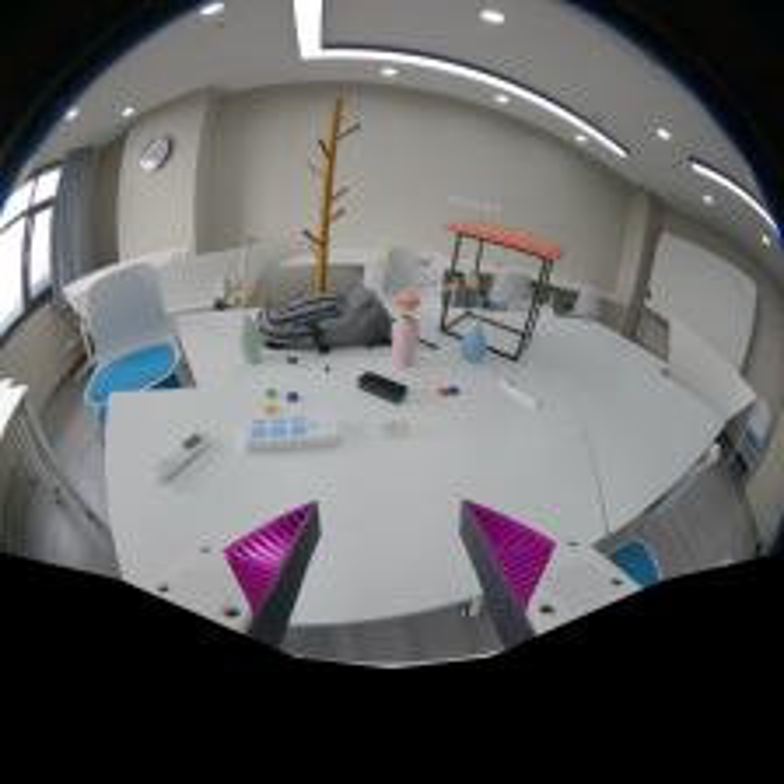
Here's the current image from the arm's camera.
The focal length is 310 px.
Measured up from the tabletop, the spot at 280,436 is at 3.0 cm.
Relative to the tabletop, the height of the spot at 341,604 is 0.0 cm.
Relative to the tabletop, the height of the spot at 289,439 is 2.9 cm.
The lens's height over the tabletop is 48.6 cm.
